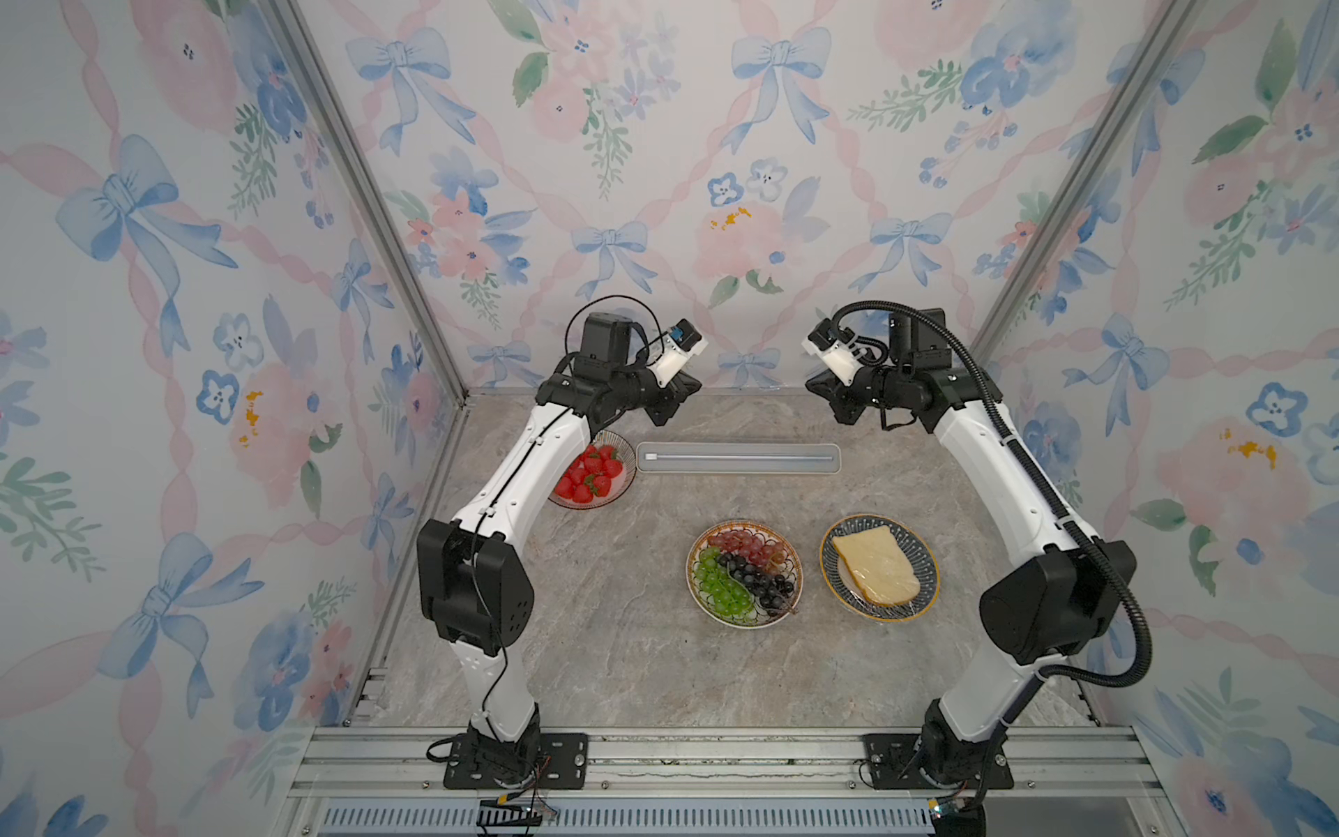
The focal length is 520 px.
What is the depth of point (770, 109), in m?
0.820
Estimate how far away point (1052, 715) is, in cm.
80.5
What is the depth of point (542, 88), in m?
0.794
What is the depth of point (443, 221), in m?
0.947
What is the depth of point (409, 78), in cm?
78.0
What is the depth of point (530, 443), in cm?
55.9
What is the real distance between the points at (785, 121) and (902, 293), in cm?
42.6
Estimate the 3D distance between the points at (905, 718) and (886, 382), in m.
0.520
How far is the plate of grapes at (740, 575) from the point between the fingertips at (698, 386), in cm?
33.4
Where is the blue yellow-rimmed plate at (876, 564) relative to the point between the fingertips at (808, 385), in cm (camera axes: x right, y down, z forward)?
14.1, 30.6, 8.4
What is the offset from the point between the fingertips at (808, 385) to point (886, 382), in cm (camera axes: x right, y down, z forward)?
6.6, 1.3, -14.5
